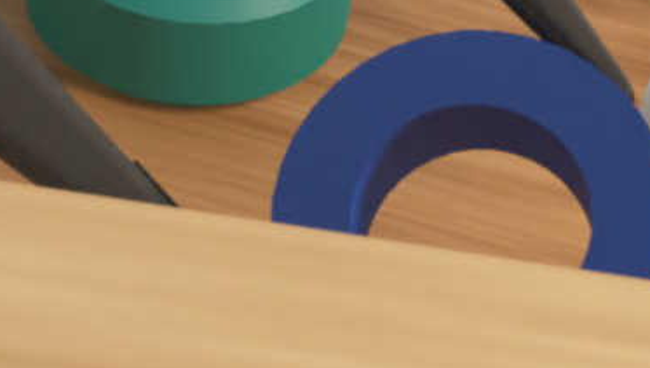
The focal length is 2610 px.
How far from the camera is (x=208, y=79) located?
2.165 ft

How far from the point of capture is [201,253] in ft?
0.776

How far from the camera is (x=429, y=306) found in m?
0.235

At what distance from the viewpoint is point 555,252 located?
64.6cm
